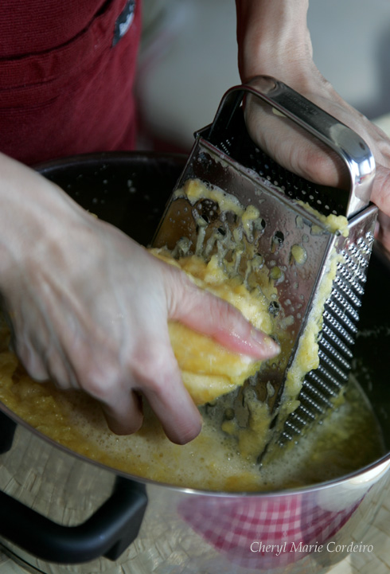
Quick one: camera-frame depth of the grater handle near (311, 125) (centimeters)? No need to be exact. 53
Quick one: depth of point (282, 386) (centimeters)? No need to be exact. 58
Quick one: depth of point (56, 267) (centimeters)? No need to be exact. 47
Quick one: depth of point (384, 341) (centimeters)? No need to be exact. 69
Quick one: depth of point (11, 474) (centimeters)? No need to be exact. 50
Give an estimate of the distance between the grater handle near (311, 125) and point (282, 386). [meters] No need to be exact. 0.17
